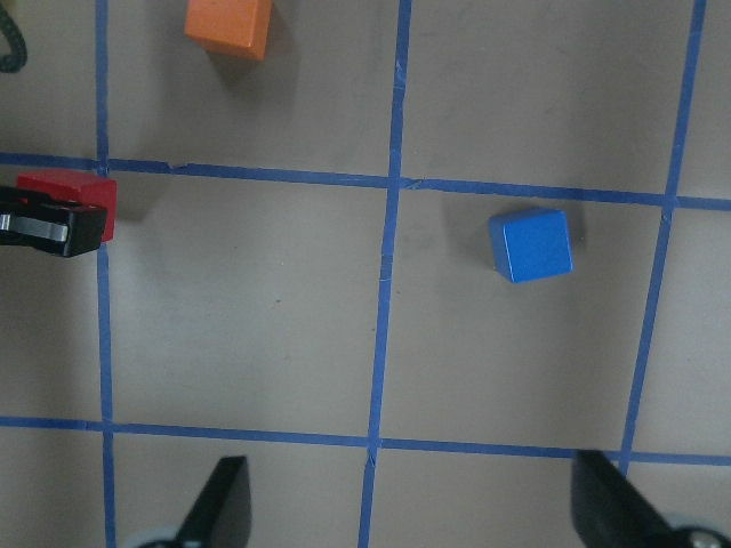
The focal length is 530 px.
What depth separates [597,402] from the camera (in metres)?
0.488

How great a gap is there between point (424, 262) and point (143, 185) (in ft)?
0.813

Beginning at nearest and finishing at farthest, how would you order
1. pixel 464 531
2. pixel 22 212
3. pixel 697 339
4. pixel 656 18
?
pixel 22 212 → pixel 656 18 → pixel 697 339 → pixel 464 531

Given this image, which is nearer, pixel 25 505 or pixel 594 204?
pixel 594 204

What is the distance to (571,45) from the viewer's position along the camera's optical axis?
1.415ft

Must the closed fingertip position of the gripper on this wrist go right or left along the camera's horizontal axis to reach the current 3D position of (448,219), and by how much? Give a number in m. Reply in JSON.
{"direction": "right", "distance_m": 0.057}

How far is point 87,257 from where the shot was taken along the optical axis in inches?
18.10

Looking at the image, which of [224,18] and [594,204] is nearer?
[224,18]

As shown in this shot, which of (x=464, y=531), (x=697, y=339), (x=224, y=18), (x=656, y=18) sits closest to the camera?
(x=224, y=18)

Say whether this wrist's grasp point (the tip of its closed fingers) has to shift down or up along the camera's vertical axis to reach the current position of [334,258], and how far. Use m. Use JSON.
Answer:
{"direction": "up", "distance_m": 0.071}

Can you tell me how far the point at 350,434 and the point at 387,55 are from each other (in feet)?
1.095

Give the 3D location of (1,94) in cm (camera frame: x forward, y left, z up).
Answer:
(43.5, 30.2, 14.8)

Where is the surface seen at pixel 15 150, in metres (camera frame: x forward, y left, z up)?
(0.443, 0.295, 0.104)

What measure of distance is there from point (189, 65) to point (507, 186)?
0.924 ft

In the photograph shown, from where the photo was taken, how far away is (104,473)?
0.497 metres

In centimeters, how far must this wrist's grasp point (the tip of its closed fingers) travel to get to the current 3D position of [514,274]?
28.0

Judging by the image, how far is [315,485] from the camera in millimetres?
501

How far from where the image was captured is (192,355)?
477 mm

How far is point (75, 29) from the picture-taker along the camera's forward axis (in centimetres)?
42.6

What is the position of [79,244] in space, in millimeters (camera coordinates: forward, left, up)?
(323, 176, 18)

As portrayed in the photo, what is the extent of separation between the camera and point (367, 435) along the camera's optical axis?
0.492 m

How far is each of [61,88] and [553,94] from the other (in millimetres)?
405

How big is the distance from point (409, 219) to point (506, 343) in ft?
0.466

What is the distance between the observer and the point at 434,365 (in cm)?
48.0

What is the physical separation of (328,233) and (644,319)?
0.292 meters

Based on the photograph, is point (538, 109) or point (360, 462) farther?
point (360, 462)

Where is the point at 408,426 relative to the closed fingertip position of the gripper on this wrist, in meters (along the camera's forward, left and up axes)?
(0.331, -0.026, -0.083)
